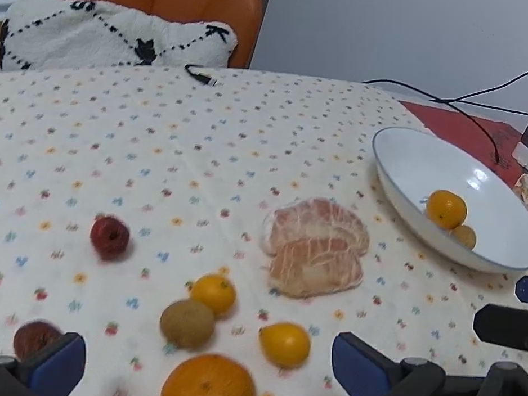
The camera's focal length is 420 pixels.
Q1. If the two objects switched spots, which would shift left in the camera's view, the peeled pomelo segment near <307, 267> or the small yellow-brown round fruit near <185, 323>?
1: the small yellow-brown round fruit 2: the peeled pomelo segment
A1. 2

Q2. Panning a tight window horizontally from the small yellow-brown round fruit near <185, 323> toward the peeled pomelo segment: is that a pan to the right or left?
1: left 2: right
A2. 2

